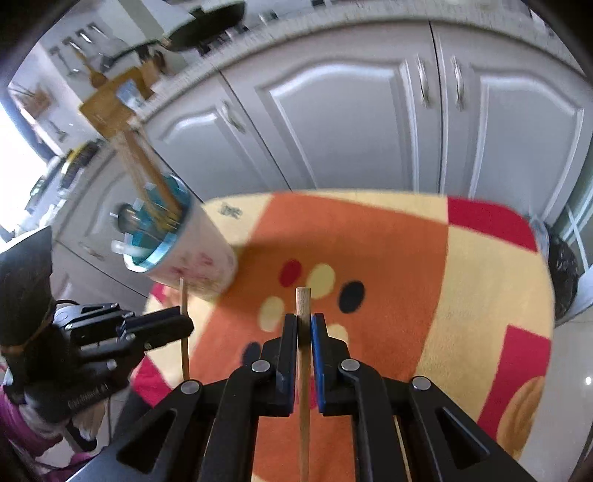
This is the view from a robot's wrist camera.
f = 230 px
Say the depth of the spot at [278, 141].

Approximately 53.0 centimetres.

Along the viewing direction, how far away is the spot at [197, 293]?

Approximately 28.1 centimetres.

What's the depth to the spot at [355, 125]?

Approximately 42.7 centimetres.

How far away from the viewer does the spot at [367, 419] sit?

Approximately 5.1 centimetres.

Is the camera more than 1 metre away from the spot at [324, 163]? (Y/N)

N.

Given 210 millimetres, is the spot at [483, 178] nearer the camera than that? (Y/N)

N.

